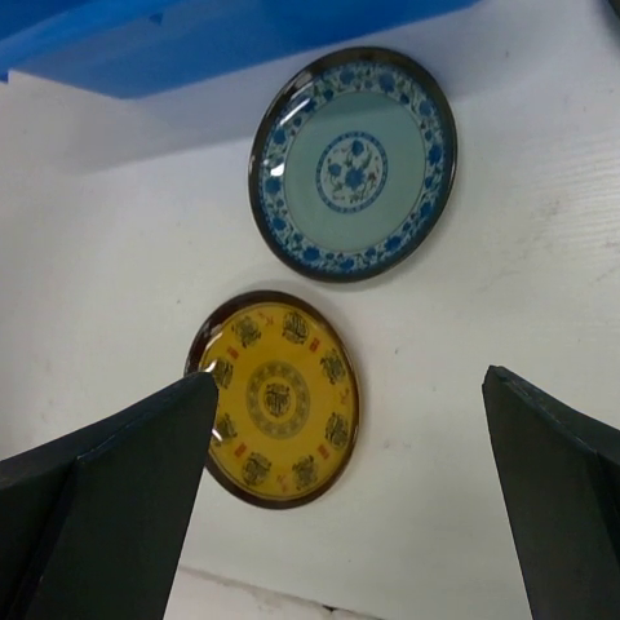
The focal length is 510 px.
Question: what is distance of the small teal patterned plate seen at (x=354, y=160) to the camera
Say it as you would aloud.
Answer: thirty-three centimetres

